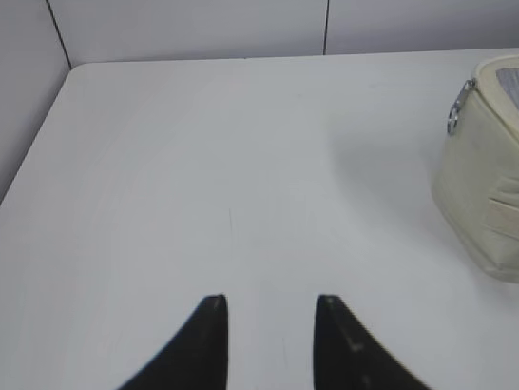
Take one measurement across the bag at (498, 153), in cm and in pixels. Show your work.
True size ≈ 18.9 cm
Opposite edges: (498, 58), (498, 279)
Apparent size = 279 - 58 = 221 px
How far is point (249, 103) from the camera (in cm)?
63.6
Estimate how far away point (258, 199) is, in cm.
50.3
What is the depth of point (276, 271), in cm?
43.3
